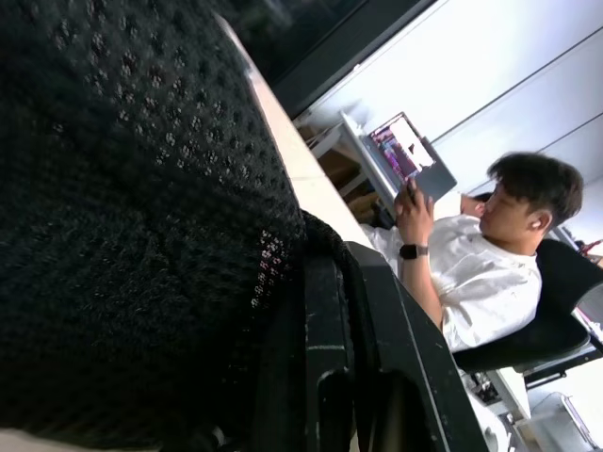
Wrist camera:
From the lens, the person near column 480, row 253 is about 94 cm away.
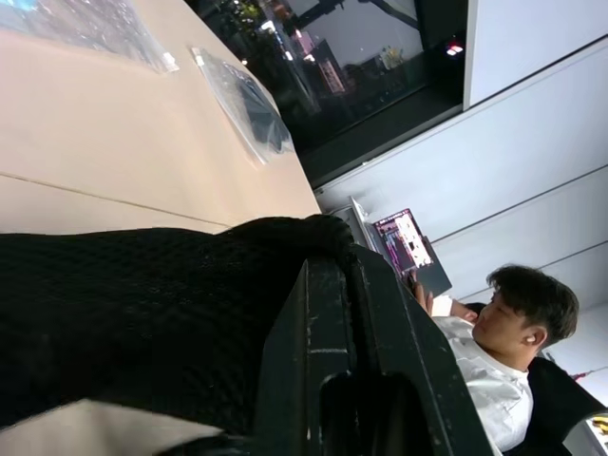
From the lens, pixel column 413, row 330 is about 6 cm away.
